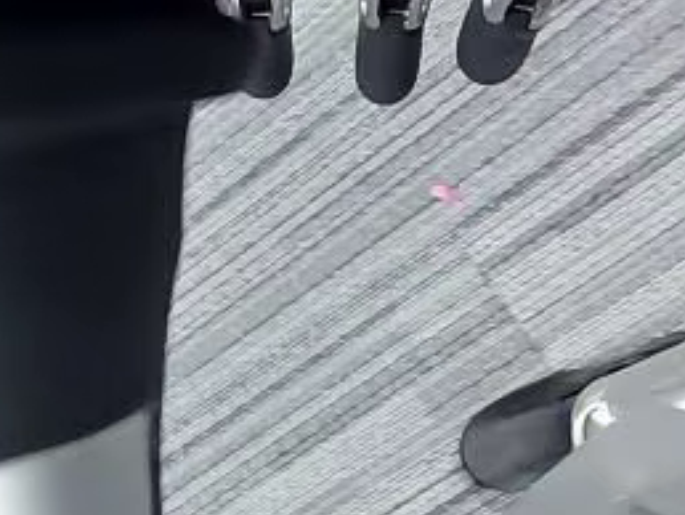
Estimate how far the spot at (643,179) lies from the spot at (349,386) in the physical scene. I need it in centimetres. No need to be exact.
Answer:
Around 26 centimeters.
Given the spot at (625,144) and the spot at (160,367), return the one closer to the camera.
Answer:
The spot at (160,367).
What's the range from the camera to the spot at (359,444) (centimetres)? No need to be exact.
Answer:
Around 62 centimeters.
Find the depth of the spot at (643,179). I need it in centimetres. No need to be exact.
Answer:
Around 59 centimeters.
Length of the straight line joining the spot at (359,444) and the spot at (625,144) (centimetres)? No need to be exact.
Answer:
Around 29 centimeters.
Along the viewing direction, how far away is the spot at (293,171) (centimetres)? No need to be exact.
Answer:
Around 65 centimeters.
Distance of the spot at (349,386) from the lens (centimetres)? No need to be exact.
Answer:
Around 62 centimeters.
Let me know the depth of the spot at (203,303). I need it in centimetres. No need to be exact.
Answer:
Around 65 centimeters.
